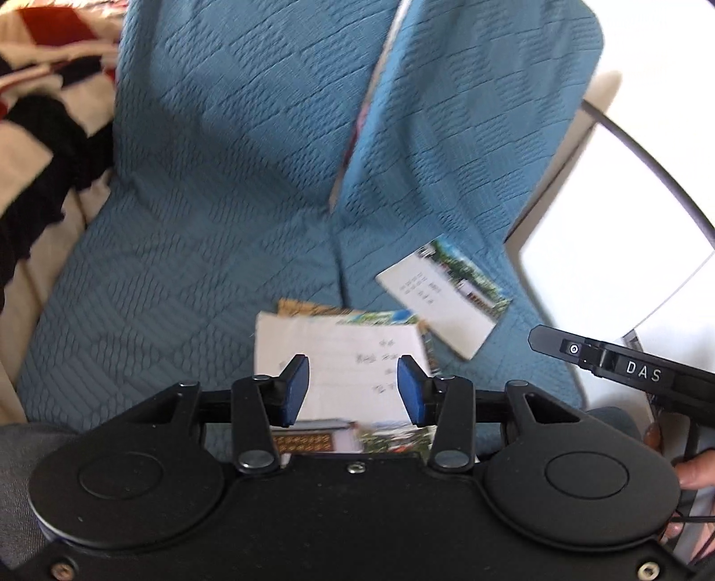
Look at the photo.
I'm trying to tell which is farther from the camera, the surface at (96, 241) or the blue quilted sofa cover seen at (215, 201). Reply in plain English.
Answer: The blue quilted sofa cover seen at (215, 201) is farther.
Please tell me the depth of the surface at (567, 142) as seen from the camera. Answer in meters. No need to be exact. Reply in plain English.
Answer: 0.55m.
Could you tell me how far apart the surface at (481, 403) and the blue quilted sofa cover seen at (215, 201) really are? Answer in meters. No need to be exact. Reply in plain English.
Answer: My estimate is 0.48m.
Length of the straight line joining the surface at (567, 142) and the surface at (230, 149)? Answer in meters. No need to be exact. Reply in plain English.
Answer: Straight line: 0.65m.
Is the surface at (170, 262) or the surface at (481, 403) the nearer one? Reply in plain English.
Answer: That's the surface at (481, 403).
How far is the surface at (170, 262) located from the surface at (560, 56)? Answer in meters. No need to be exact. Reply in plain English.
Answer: roughly 0.66m
